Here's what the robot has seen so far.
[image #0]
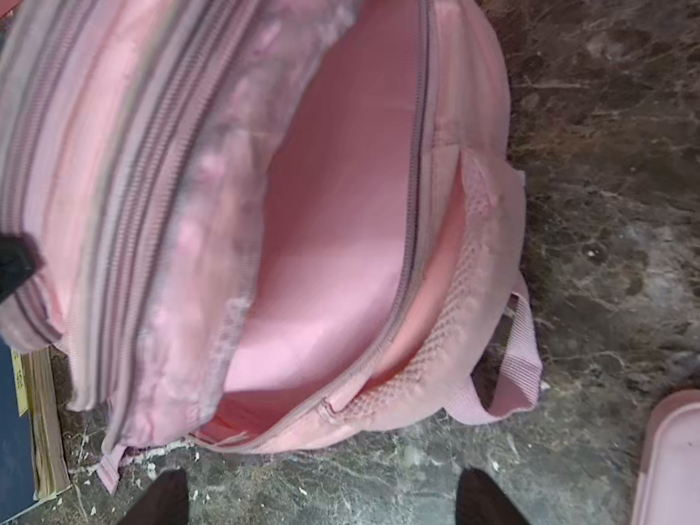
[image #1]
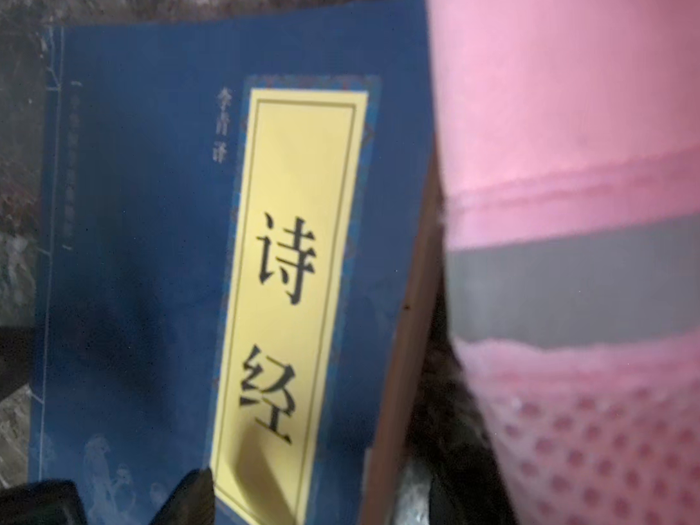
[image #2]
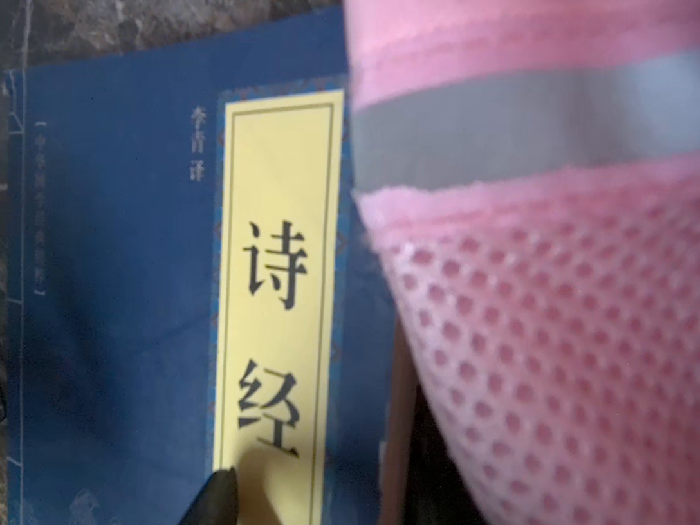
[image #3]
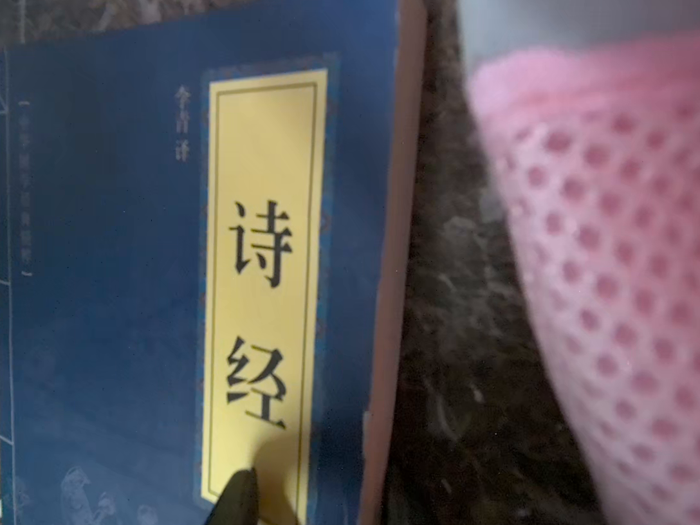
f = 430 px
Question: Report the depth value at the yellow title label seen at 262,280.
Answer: 8.9 centimetres

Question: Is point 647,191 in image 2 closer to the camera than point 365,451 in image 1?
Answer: Yep

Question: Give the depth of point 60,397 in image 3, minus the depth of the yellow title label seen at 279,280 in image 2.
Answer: 3.4 centimetres

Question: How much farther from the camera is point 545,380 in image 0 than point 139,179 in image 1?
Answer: 10.6 centimetres

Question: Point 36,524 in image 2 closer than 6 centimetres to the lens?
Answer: Nope

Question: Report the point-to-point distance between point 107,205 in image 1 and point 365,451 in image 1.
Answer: 9.4 centimetres

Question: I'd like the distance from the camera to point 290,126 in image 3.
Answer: 8.4 centimetres

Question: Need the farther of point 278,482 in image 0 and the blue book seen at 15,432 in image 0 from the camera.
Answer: The blue book seen at 15,432 in image 0

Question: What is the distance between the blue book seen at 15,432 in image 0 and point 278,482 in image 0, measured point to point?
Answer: 32.6 centimetres

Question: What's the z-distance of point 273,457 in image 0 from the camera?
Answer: 28.7 centimetres

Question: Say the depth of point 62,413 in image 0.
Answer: 40.4 centimetres

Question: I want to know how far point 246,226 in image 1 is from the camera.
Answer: 9.3 centimetres

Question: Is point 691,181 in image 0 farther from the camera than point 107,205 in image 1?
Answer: Yep

